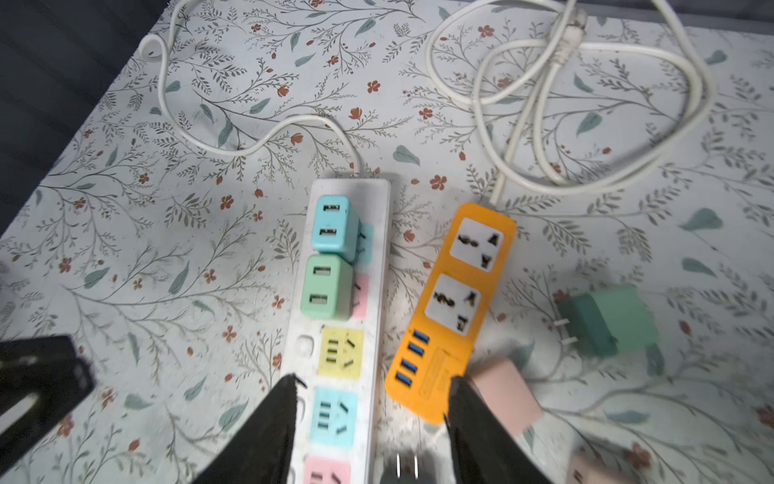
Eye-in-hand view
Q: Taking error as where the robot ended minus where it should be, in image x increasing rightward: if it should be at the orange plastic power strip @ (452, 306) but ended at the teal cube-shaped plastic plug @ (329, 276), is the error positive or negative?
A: negative
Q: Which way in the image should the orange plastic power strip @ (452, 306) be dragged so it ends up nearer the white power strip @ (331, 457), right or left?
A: left
